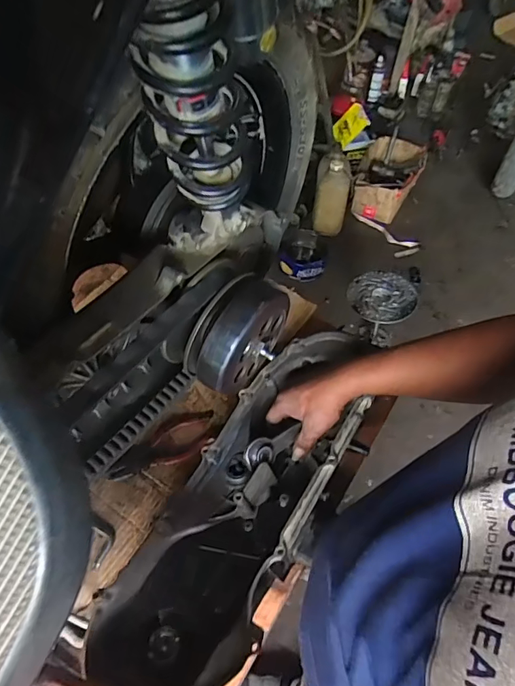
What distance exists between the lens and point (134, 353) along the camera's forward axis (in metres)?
0.36

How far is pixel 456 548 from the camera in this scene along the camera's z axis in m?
0.27

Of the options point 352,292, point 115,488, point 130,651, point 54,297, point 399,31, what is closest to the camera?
point 54,297

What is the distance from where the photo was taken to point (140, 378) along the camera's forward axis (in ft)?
1.59

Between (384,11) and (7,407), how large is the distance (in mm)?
2762

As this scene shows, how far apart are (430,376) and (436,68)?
2502 millimetres

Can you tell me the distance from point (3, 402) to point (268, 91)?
18.35 inches

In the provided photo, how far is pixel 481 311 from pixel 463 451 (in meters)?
1.65

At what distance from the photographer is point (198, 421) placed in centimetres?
66.3

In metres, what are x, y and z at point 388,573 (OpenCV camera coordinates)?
(0.089, 0.158, 0.303)

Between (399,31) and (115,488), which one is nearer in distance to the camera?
(115,488)

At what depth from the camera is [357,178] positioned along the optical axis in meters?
1.81

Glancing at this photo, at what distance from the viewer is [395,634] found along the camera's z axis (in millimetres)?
278

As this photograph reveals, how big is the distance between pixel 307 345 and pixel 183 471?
0.829ft

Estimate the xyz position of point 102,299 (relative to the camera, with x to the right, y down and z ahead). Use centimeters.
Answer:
(-12.7, -3.5, 37.6)

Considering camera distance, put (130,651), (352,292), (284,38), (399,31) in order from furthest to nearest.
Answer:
(399,31)
(352,292)
(130,651)
(284,38)

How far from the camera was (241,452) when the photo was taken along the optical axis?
595 millimetres

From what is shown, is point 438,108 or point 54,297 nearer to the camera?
point 54,297

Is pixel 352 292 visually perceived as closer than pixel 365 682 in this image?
No

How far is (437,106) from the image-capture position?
8.220 feet

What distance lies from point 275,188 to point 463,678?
1.951ft

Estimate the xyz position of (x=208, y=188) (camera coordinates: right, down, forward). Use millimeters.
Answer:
(-38, -119, 357)

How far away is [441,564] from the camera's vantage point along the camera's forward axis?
272 millimetres
